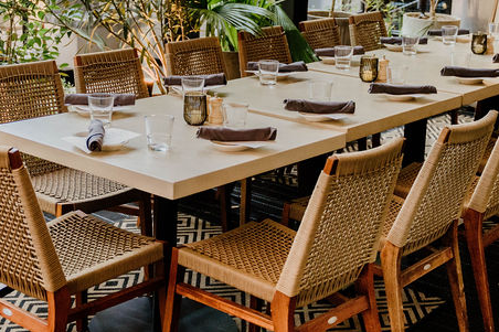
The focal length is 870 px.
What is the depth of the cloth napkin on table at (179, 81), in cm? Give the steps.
Opposite edges: (163, 82), (226, 79)
Real span ~ 27.7 cm
Apparent span = sqrt((226 - 163)**2 + (82 - 79)**2) = 63 px
Distance = focal length * real span / apparent span = 870 * 27.7 / 63 = 382.5 cm
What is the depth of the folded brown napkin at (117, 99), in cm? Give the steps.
Opposite edges: (64, 100), (135, 100)
Real span ~ 27.1 cm
Apparent span = 135 - 64 = 71 px
Distance = focal length * real span / apparent span = 870 * 27.1 / 71 = 332.1 cm
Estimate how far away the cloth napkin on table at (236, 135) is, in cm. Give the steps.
Opposite edges: (197, 134), (277, 134)
Real span ~ 26.7 cm
Apparent span = 277 - 197 = 80 px
Distance = focal length * real span / apparent span = 870 * 26.7 / 80 = 290.4 cm
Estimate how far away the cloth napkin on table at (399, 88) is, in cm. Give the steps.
Opposite edges: (369, 88), (437, 91)
Real span ~ 29.7 cm
Apparent span = sqrt((437 - 369)**2 + (91 - 88)**2) = 68 px
Distance = focal length * real span / apparent span = 870 * 29.7 / 68 = 380.0 cm
